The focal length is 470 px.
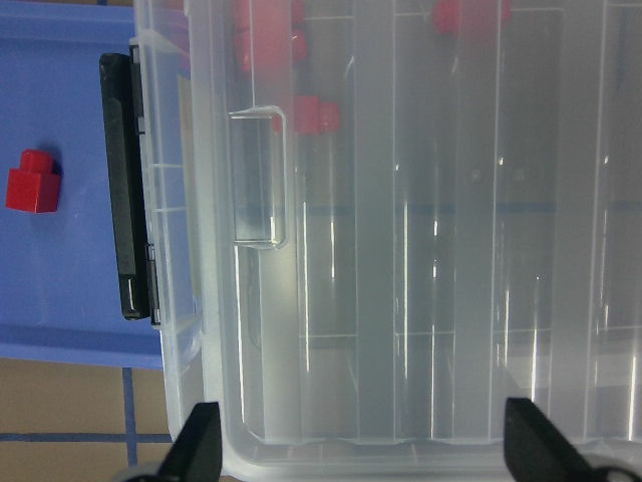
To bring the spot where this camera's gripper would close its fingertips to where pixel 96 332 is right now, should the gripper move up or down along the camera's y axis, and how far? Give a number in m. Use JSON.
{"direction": "down", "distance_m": 0.035}

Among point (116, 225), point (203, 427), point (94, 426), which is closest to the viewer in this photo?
point (203, 427)

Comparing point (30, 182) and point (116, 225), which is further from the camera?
point (30, 182)

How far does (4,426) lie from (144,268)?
1.098 feet

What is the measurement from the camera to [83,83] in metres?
0.448

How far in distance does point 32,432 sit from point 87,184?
27.5 cm

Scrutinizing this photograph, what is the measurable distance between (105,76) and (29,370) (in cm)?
34.6

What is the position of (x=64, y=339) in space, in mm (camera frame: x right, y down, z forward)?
(-263, 98, 472)

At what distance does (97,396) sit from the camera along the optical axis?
48.9cm

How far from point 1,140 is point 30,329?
193 mm

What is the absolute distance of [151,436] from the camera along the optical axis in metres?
0.494

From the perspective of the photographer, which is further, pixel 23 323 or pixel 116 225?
pixel 23 323

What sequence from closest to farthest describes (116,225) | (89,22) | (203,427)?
(203,427)
(116,225)
(89,22)

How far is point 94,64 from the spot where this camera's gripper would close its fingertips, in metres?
0.433

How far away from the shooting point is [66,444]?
0.498 meters

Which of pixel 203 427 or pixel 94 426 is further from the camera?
pixel 94 426

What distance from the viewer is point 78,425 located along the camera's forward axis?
0.495 metres

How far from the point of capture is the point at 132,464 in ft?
1.639

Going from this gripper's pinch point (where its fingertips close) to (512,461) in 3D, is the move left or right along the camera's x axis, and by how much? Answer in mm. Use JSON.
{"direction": "right", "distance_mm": 43}

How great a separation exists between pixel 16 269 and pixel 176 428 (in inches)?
11.50

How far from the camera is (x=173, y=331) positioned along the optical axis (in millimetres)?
304

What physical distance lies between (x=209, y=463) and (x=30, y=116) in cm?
45.0

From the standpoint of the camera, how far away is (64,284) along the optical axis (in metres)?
0.474

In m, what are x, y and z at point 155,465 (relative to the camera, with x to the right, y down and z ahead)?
(-0.177, 0.235, 0.491)

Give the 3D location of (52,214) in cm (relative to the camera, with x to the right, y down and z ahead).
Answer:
(-27.2, -2.9, 46.6)

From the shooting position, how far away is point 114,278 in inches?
18.54

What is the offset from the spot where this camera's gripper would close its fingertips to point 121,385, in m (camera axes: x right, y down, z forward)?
(-0.224, 0.091, 0.327)
